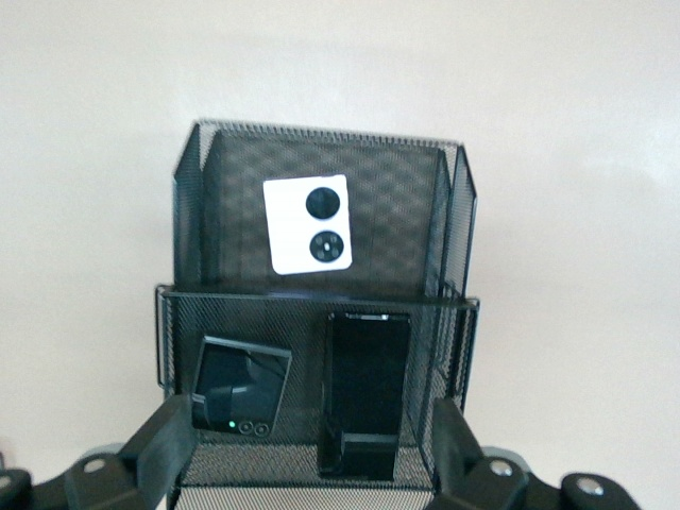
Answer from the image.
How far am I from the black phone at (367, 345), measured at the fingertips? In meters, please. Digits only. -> 0.199
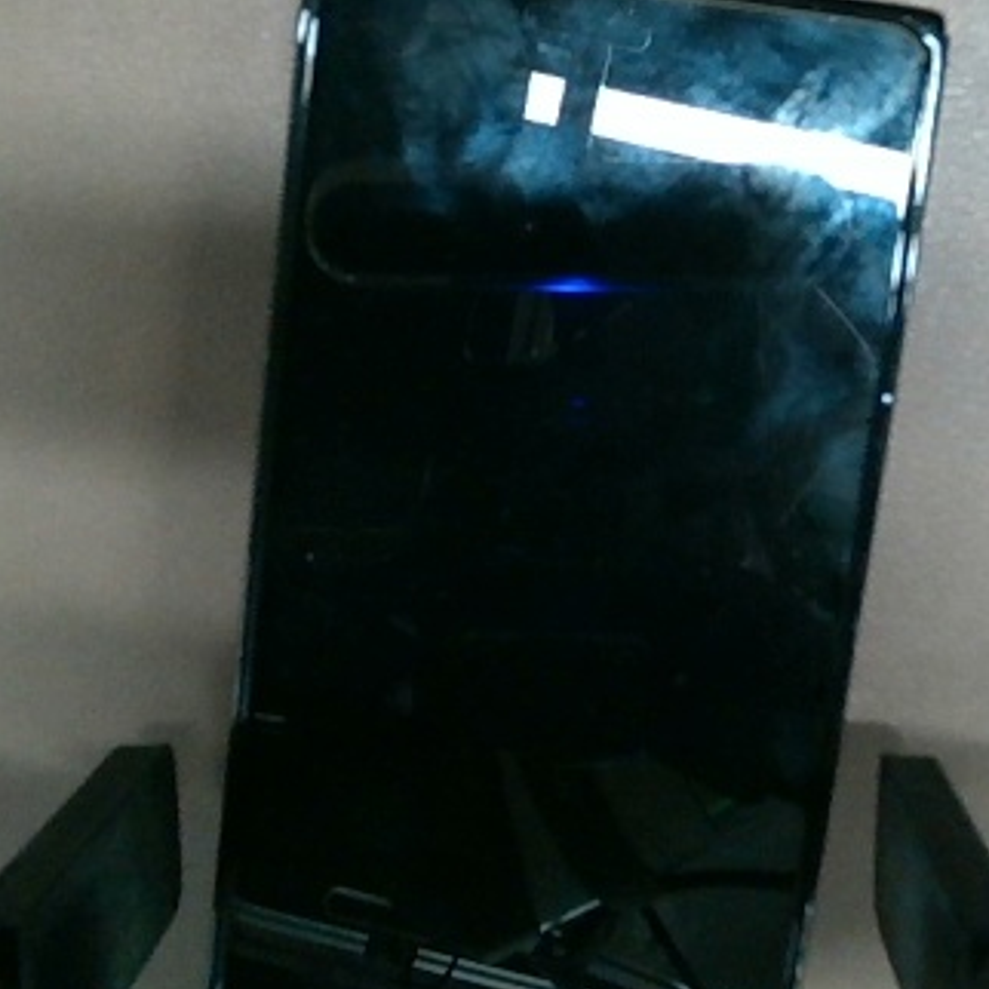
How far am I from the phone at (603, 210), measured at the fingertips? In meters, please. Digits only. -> 0.083
